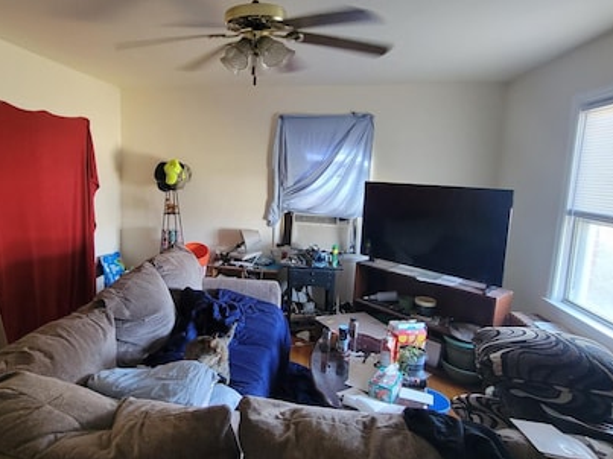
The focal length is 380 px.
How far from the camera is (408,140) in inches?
155

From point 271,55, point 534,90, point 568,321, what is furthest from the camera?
point 534,90

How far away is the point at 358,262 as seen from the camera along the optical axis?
381 cm

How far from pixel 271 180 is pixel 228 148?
0.56 m

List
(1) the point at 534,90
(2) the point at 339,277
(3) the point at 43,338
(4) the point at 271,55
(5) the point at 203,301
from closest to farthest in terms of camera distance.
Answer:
(3) the point at 43,338 → (4) the point at 271,55 → (5) the point at 203,301 → (1) the point at 534,90 → (2) the point at 339,277

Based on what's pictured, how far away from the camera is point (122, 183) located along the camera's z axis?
396 centimetres

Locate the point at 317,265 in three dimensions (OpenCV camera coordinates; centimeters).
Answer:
(6, 33, 365)

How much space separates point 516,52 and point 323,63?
1296 mm

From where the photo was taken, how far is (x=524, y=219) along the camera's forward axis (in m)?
3.47

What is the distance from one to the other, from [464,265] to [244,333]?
1810mm

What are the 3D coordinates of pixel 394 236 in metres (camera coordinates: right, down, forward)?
(0.72, 0.06, 3.57)

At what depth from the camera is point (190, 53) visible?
266 centimetres

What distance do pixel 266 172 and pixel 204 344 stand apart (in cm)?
244

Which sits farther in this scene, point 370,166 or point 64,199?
point 370,166

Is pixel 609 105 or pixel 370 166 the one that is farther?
pixel 370 166

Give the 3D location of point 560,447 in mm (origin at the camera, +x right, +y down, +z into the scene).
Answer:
(582, 519, 1056)

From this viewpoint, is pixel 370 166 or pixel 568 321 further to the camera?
pixel 370 166

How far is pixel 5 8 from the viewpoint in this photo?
1.75 metres

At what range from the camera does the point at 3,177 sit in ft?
7.39

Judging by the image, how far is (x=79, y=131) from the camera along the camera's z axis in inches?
119

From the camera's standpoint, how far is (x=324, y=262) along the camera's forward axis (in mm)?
3736

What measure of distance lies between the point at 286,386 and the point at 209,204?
2169 millimetres

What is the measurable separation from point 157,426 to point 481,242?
2.78 m
